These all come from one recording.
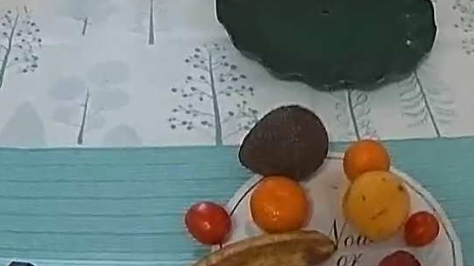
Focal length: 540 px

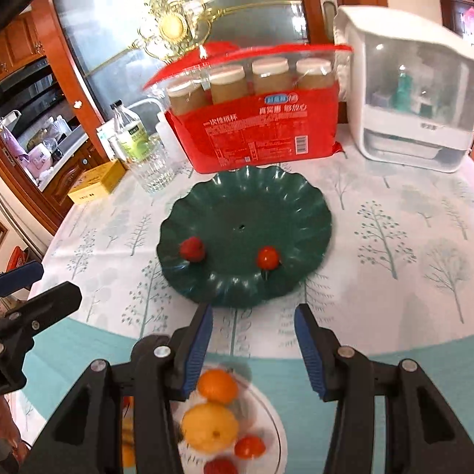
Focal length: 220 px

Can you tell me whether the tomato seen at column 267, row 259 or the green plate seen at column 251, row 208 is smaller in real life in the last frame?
tomato

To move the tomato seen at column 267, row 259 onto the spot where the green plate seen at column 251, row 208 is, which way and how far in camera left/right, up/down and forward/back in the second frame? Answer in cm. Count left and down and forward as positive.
(+1.9, -7.2, +7.5)

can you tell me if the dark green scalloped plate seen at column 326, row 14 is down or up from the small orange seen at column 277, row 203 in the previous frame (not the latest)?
up

